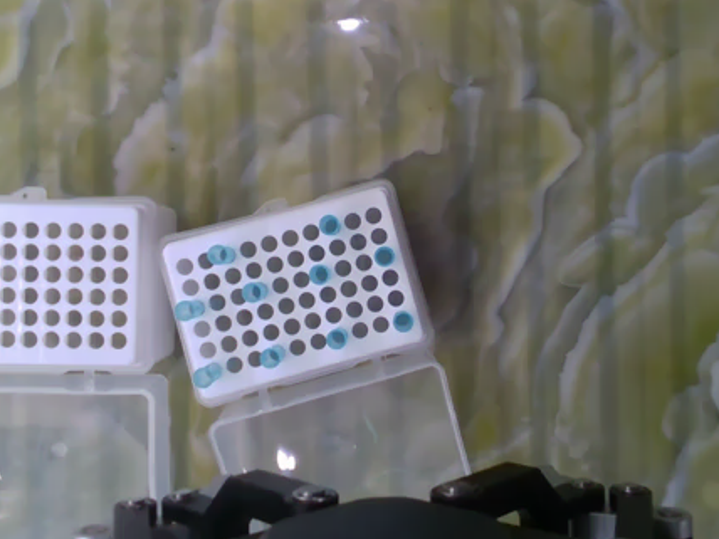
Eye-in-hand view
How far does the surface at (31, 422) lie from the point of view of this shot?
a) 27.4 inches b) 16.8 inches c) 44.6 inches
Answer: b
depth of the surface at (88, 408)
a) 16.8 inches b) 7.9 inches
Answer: a
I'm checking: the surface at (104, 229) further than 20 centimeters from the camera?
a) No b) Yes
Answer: b
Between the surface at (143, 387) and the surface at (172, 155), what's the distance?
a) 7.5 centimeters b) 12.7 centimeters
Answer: b
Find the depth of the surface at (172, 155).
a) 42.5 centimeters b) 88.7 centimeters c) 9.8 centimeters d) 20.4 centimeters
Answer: a
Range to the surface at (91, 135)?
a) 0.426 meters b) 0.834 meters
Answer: a
